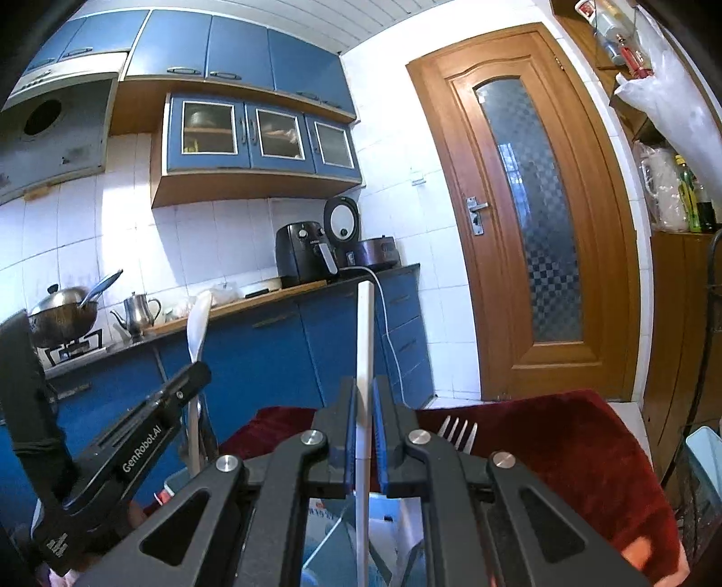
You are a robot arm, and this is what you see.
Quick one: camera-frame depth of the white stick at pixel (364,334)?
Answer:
13.4 centimeters
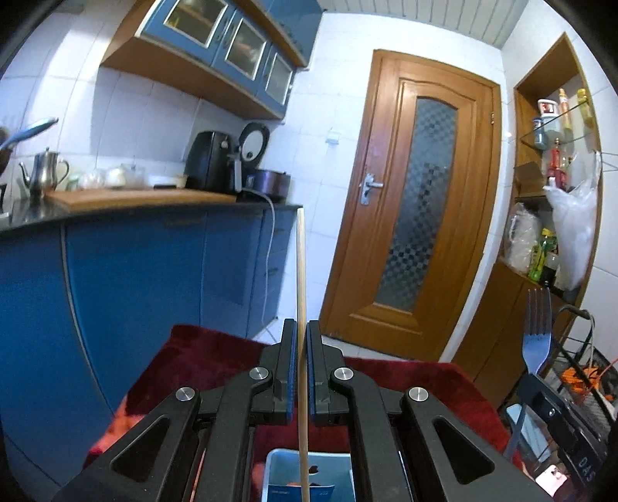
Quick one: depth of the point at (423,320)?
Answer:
128.6 centimeters
